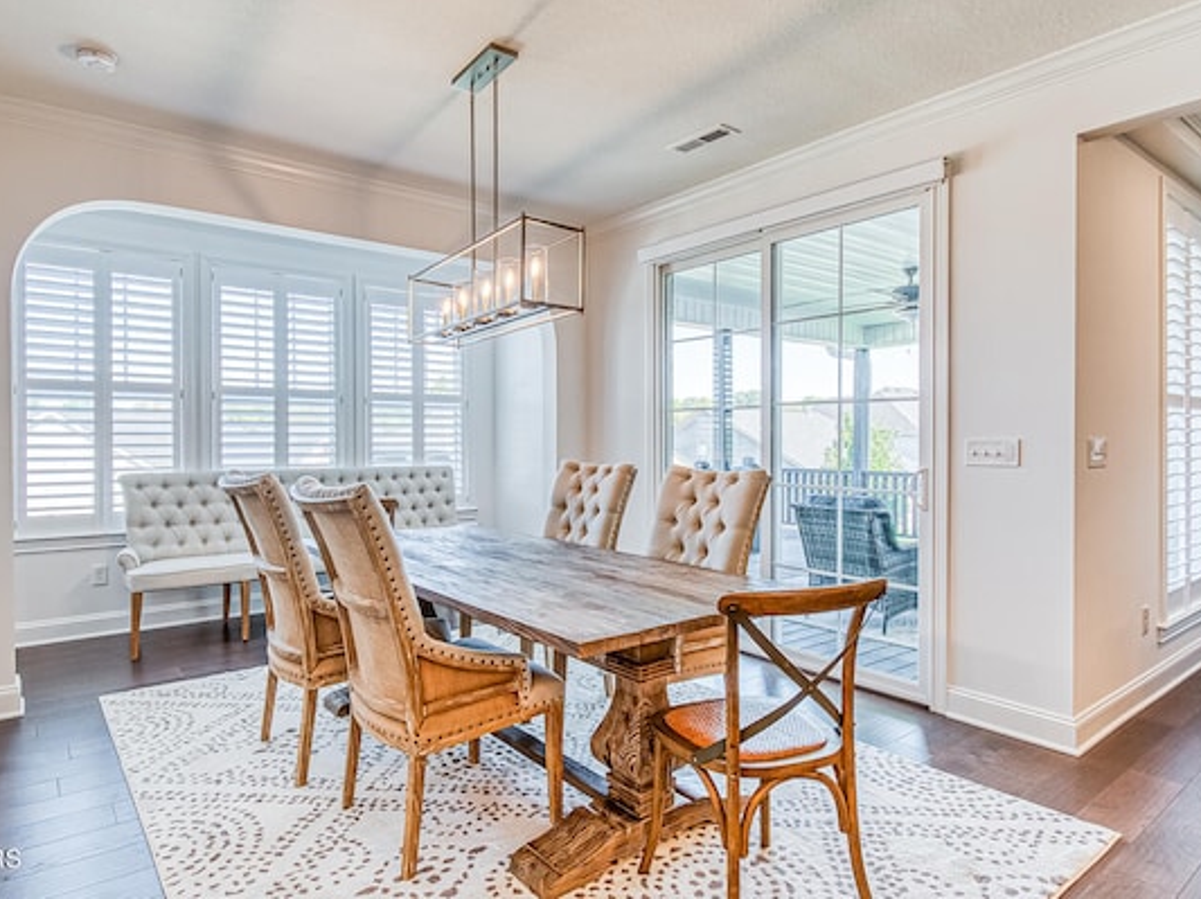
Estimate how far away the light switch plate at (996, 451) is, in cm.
305.3
